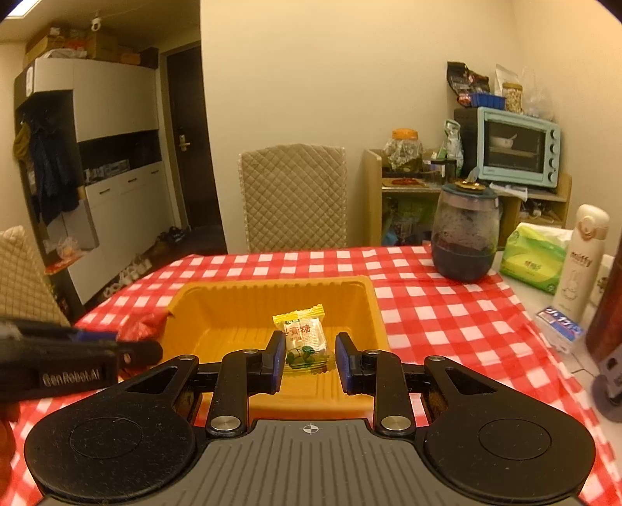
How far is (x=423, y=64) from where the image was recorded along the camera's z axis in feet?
3.445

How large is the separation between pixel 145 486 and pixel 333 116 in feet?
4.565

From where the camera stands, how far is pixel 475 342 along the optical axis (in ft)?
1.111

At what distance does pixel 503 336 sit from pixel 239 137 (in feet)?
4.390

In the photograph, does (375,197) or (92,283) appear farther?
(92,283)

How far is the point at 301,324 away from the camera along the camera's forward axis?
14.6 cm

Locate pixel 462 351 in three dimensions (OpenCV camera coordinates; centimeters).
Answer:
(19.6, 10.7, 33.0)

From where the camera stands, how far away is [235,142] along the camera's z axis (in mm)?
1286

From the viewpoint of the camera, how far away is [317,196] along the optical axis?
1156mm

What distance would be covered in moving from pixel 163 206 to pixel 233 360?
3238 mm

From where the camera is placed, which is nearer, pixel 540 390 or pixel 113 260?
pixel 540 390

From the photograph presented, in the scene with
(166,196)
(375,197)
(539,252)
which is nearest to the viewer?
(539,252)

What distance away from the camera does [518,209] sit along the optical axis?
36.57 inches

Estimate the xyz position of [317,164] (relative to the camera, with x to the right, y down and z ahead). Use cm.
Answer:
(2.7, -41.9, 111.2)

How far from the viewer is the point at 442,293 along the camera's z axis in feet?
1.482

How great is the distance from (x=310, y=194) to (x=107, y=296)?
1.860 m

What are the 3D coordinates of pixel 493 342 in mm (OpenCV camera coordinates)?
(249, 100, 331)

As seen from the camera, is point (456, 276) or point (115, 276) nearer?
point (456, 276)

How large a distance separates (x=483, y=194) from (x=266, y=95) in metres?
1.138

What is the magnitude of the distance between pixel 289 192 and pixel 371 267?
0.706 meters

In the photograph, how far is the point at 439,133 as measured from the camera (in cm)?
118.0

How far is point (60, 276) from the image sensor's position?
1.566 metres

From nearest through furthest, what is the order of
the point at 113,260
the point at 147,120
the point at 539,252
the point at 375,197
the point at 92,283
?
the point at 539,252 → the point at 375,197 → the point at 92,283 → the point at 113,260 → the point at 147,120
